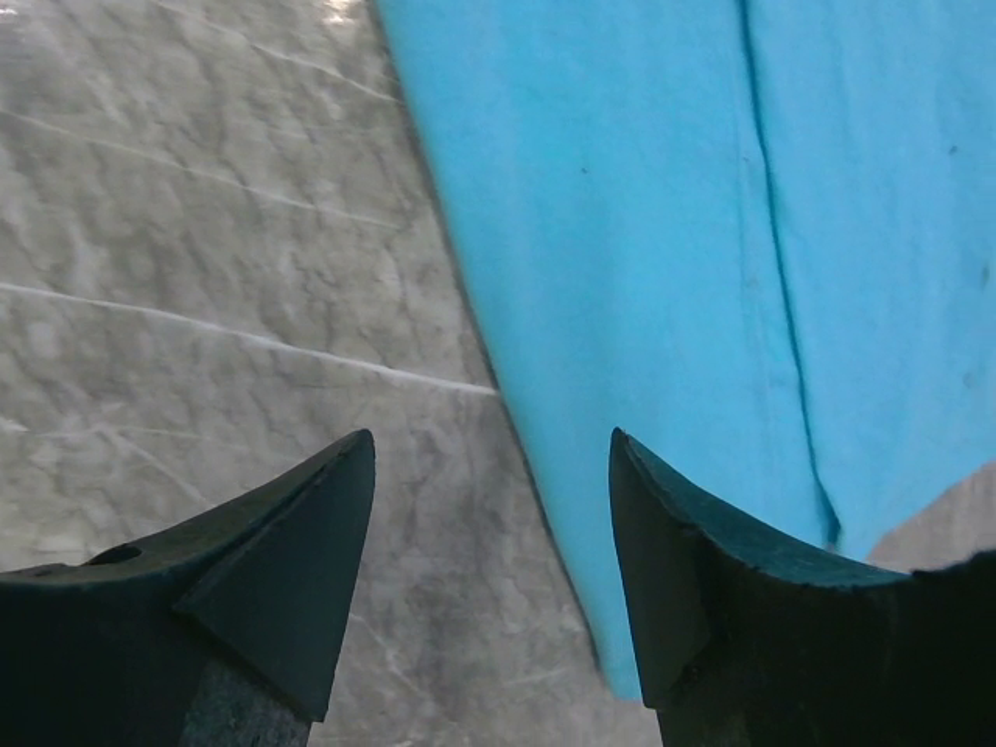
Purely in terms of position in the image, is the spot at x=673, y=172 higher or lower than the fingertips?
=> higher
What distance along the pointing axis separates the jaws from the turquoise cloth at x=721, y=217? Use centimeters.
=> 9.2 centimeters
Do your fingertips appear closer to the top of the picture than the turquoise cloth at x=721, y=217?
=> no
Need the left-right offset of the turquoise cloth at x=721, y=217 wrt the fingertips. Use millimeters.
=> right by 76 millimeters
